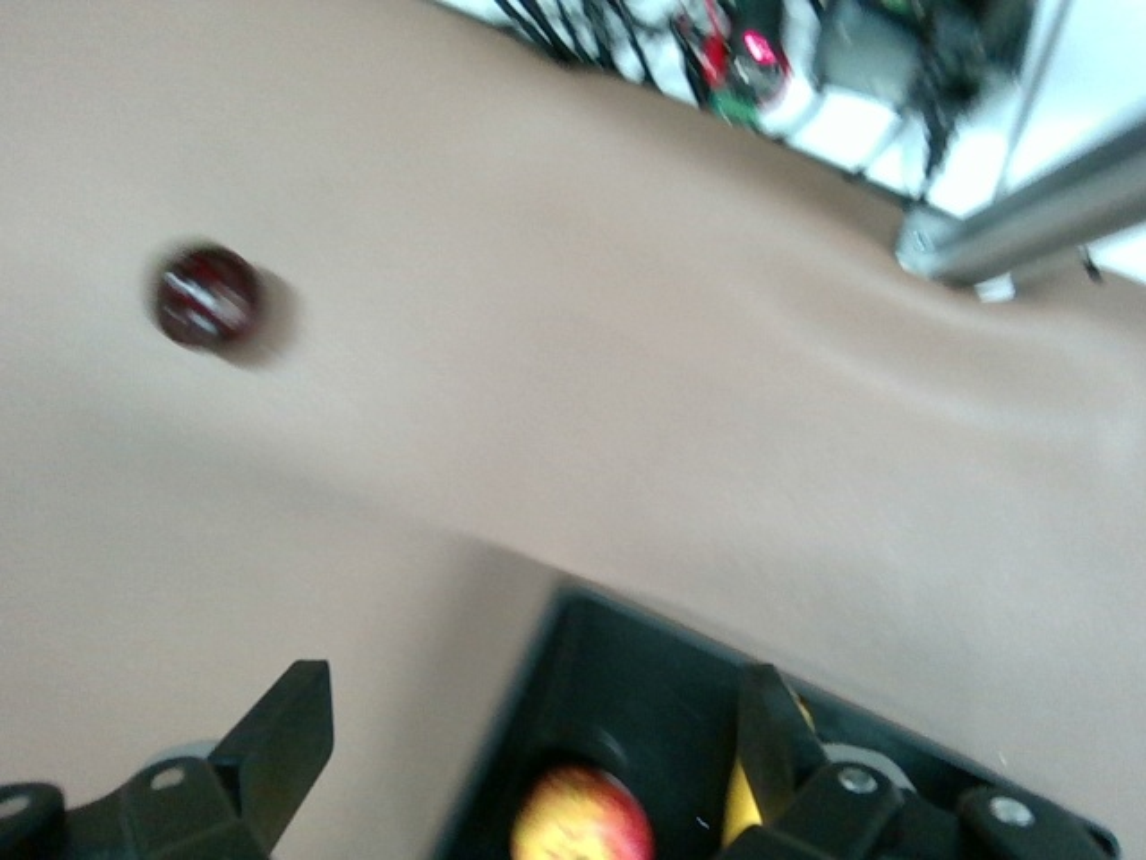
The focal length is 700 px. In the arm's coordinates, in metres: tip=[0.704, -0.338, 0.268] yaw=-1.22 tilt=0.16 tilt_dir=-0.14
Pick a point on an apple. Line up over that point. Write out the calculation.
Apple: pixel (579, 814)
Going straight down, the gripper lands at: (530, 561)
Offset right in the image ≈ 0.024 m
Offset up in the image ≈ -0.127 m
Image right, in the arm's axes = (cos(yaw), sin(yaw)) = (cos(-1.22), sin(-1.22)) = (0.344, -0.939)
Image up, in the arm's axes = (-sin(yaw), cos(yaw)) = (0.939, 0.344)
Move = offset right * image right + offset up * image up = 0.024 * (0.344, -0.939) + (-0.127) * (0.939, 0.344) = (-0.111, -0.066) m
Goal = tip + move = (0.704, -0.338) + (-0.111, -0.066) = (0.593, -0.404) m
Length of the move = sqrt((-0.111)^2 + (-0.066)^2) = 0.129 m
Lined up to begin with (within 0.02 m)? 0.129 >= 0.02, so no
